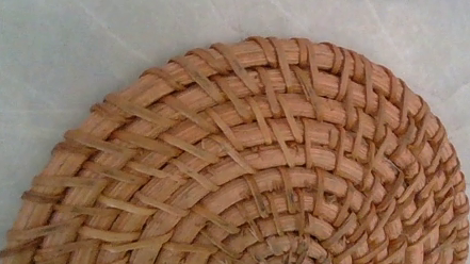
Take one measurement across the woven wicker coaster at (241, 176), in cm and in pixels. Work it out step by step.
Physical span ~ 9.6 cm
Edges: (0, 255), (459, 166)
Span in the image = sqrt((459 - 0)**2 + (255 - 166)**2) = 468 px
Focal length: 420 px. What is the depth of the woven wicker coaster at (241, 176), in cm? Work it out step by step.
Distance = focal length * physical span / span in the image = 420 * 9.6 / 468 = 8.6 cm
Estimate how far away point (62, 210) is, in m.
0.071
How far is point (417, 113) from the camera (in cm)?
9.4
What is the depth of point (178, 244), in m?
0.080
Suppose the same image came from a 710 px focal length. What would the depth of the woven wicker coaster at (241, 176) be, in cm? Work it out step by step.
Distance = focal length * physical span / span in the image = 710 * 9.6 / 468 = 14.6 cm
